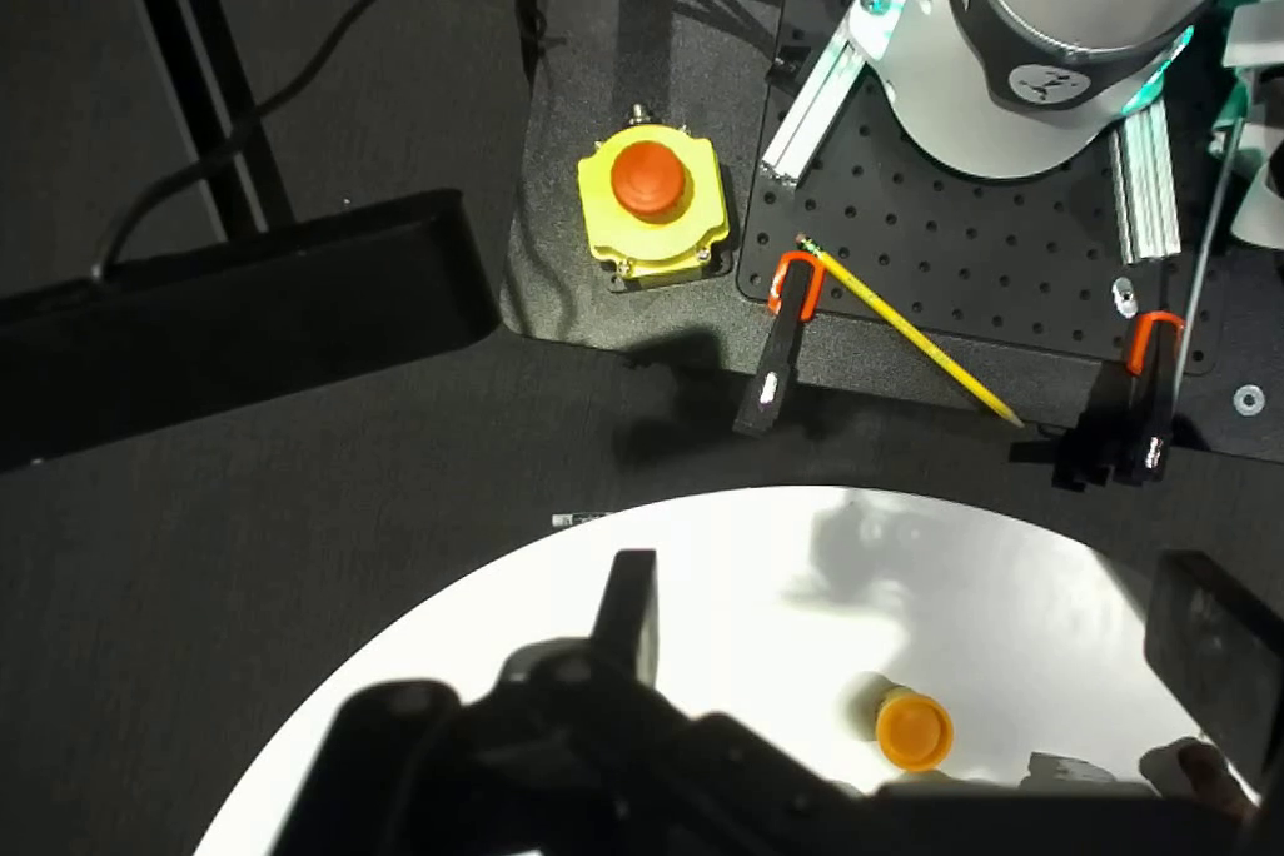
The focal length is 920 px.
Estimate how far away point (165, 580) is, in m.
1.509
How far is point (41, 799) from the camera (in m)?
1.505
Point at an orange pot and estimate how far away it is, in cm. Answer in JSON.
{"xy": [915, 730], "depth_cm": 61.3}
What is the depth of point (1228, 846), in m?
0.087
